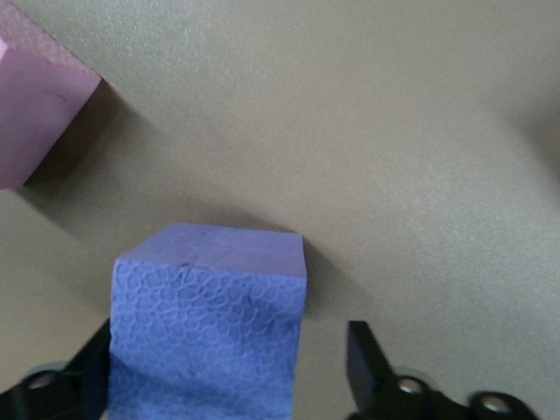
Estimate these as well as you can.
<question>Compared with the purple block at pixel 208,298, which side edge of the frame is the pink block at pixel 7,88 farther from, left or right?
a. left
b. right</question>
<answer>b</answer>
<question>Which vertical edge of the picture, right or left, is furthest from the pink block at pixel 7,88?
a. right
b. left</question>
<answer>a</answer>
